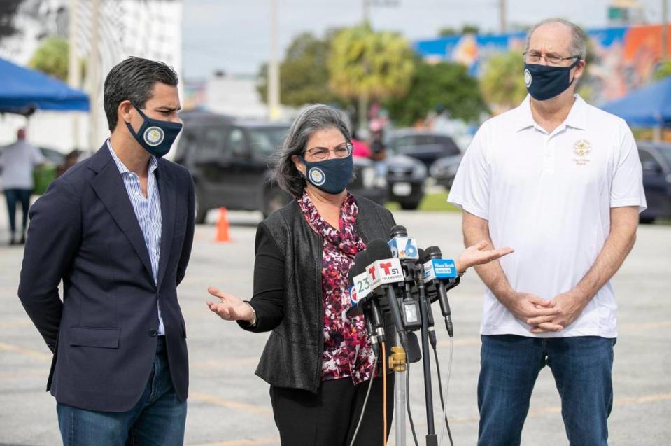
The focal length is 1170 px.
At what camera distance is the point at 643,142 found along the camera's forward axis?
26375mm

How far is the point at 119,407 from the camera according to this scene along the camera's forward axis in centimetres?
388

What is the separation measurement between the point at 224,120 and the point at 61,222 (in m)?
21.2

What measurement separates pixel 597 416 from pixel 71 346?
6.81 ft

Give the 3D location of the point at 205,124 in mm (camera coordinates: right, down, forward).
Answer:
(-2707, -2052, 24344)

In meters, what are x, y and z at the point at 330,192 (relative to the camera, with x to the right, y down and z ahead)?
(-0.02, -0.11, 4.36)

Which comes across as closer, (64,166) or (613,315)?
(613,315)

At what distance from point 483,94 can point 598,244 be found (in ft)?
233

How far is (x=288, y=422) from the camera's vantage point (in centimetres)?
431

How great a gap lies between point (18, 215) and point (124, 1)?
7.79 m

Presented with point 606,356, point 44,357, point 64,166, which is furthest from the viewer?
point 64,166

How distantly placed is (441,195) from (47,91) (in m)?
18.9

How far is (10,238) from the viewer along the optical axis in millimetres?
20250

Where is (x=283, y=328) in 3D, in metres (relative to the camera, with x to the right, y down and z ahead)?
(-0.19, 0.39, 4.32)

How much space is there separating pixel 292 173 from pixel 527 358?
1.21 metres

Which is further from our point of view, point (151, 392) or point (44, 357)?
point (44, 357)

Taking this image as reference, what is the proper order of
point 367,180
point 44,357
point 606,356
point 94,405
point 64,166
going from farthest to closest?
1. point 367,180
2. point 64,166
3. point 44,357
4. point 606,356
5. point 94,405

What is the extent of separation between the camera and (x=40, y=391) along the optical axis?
834 centimetres

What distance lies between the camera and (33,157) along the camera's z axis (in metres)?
20.3

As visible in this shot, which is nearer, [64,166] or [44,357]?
[44,357]

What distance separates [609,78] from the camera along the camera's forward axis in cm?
7894

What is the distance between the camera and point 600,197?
463 cm

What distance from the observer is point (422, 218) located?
2591 cm
